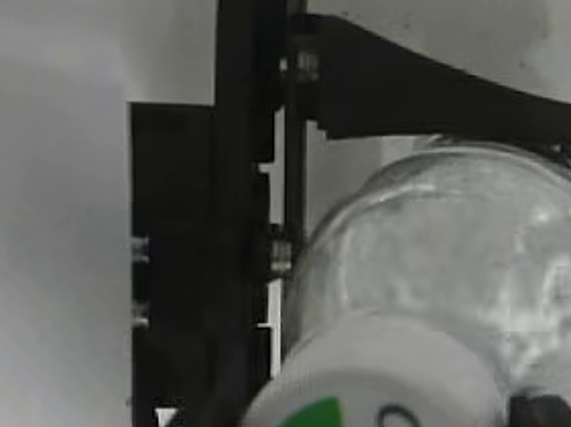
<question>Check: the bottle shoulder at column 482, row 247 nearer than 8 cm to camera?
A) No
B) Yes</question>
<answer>A</answer>
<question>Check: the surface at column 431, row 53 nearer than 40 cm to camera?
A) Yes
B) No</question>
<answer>A</answer>
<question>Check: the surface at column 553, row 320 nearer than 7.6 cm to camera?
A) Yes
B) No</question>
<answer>B</answer>
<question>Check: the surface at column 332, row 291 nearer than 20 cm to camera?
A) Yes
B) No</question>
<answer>A</answer>
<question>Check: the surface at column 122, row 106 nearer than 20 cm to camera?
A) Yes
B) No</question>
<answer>A</answer>
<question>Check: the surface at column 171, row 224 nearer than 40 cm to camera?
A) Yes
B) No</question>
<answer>A</answer>
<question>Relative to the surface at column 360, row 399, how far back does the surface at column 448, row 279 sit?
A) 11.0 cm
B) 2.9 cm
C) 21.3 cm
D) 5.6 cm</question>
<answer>D</answer>
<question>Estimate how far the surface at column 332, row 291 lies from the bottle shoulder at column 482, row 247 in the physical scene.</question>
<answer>2.7 cm</answer>
